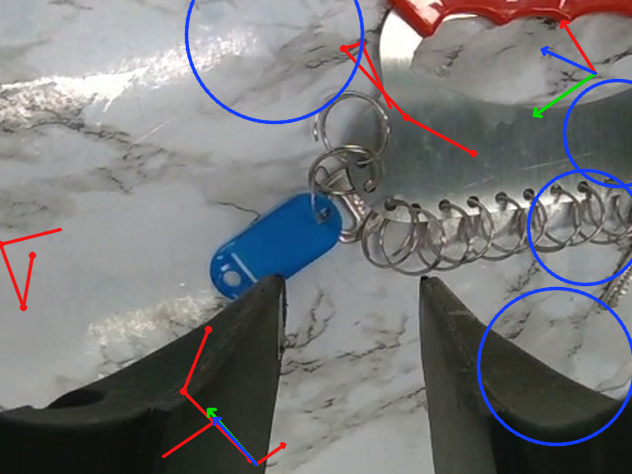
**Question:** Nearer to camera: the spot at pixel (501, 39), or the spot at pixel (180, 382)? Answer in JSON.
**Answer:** {"answer": "spot at pixel (180, 382)"}

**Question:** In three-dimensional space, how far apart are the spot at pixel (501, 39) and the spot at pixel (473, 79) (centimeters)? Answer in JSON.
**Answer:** {"answer_cm": 1.6}

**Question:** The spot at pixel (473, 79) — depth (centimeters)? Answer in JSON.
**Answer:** {"answer_cm": 18.9}

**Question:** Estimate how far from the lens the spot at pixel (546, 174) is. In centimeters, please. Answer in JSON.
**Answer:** {"answer_cm": 19.8}

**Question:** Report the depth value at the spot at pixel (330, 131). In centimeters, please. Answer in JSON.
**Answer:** {"answer_cm": 19.1}

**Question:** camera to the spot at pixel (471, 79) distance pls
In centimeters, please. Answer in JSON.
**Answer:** {"answer_cm": 18.9}

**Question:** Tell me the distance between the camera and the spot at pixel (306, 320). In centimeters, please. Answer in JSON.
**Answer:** {"answer_cm": 20.8}

